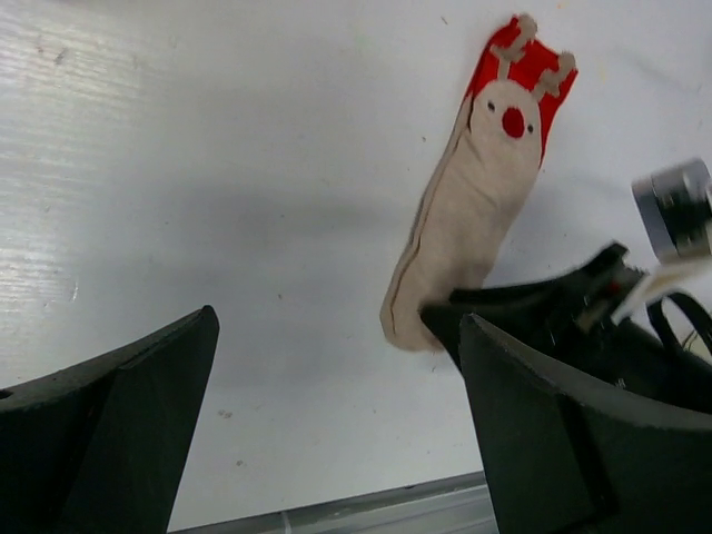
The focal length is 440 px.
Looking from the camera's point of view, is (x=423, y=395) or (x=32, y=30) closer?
(x=32, y=30)

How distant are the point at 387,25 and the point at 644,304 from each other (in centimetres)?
21.3

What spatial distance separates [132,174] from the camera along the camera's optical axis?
0.728 ft

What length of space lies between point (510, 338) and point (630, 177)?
38.0cm

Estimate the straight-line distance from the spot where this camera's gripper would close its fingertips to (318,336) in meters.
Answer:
0.151

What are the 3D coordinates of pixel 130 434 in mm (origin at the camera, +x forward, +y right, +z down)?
(94, -49, 36)

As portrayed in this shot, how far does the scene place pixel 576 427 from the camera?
0.233ft

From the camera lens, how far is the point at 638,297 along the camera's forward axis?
0.689 feet

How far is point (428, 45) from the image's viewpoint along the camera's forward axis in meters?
0.280

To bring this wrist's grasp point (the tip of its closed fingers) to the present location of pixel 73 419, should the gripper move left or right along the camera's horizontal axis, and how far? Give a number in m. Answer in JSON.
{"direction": "left", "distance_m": 0.043}

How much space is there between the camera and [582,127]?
363 millimetres

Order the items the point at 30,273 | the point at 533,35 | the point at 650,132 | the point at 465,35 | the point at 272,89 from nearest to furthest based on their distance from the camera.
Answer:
the point at 30,273 → the point at 272,89 → the point at 465,35 → the point at 533,35 → the point at 650,132

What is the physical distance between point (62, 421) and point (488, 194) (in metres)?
0.314

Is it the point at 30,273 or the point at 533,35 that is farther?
the point at 533,35

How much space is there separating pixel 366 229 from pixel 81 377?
0.725 ft

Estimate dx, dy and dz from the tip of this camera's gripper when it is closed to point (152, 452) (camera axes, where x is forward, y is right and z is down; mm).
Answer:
(-46, -42, 26)

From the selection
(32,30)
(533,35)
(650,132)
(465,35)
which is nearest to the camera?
(32,30)

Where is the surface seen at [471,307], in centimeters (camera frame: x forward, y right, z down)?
(27.4, 7.3, 2.4)

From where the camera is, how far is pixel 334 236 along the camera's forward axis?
283 mm

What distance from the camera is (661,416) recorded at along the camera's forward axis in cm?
6.6

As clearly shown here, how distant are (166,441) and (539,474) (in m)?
0.089

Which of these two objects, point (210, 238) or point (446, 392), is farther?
point (446, 392)

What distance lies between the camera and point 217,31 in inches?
8.78

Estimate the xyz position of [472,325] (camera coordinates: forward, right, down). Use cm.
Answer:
(13.7, 3.7, 1.7)

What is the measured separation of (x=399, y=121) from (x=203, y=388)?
0.214 m

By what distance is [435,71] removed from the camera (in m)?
0.287

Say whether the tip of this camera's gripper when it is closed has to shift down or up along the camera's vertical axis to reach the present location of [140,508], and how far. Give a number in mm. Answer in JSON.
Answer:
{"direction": "down", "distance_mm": 37}
